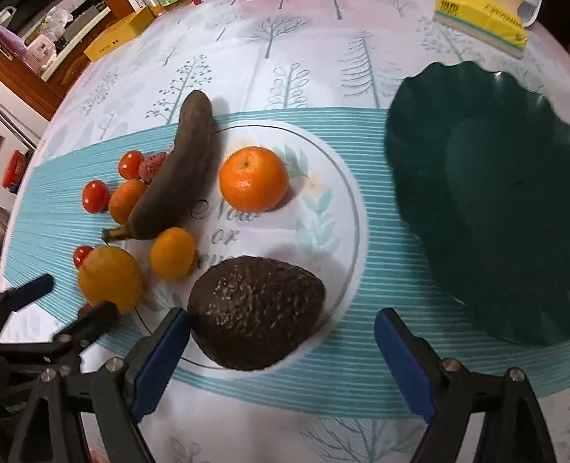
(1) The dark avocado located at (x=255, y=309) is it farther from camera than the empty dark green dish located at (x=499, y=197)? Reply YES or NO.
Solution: NO.
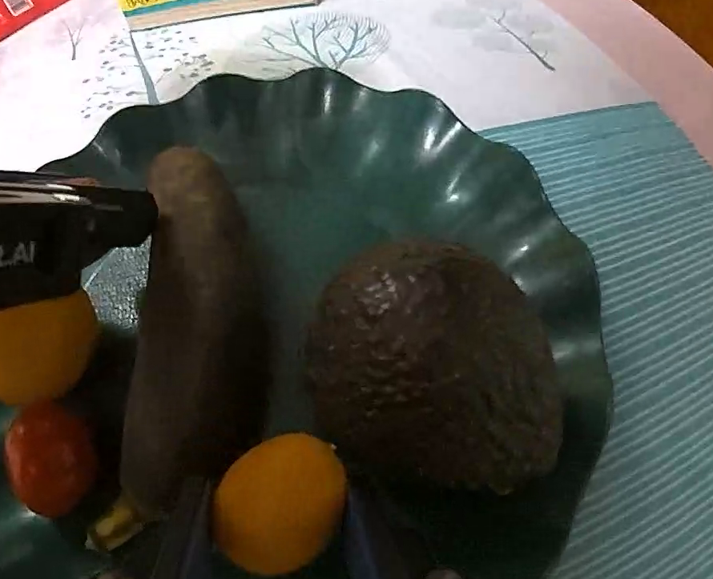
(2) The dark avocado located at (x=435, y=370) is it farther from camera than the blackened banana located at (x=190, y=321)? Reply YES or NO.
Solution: NO.
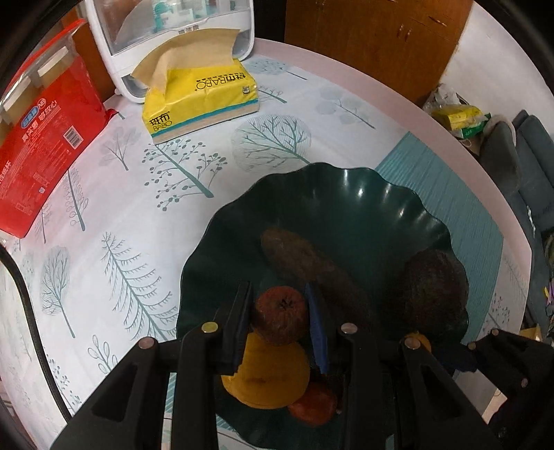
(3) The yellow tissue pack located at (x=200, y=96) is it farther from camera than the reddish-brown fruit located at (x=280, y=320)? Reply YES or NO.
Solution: YES.
